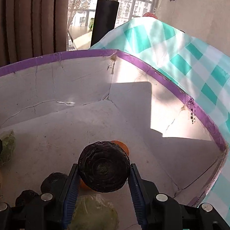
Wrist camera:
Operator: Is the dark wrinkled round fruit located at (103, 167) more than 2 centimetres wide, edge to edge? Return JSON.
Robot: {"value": true}
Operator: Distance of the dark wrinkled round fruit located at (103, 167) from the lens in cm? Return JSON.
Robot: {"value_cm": 11.2}
